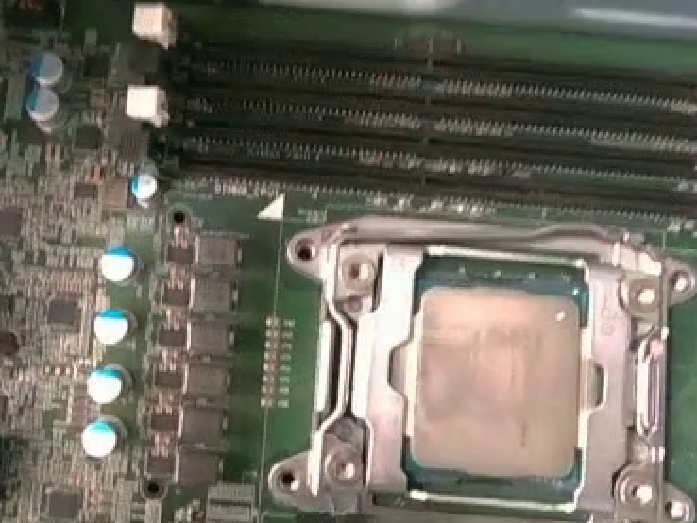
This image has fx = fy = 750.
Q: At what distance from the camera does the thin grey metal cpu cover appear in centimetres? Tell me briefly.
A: Roughly 18.0 centimeters from the viewpoint.
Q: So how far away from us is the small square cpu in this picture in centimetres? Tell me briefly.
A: 17.5 centimeters from the camera.
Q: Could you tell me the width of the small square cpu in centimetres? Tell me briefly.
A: 3.9 centimeters
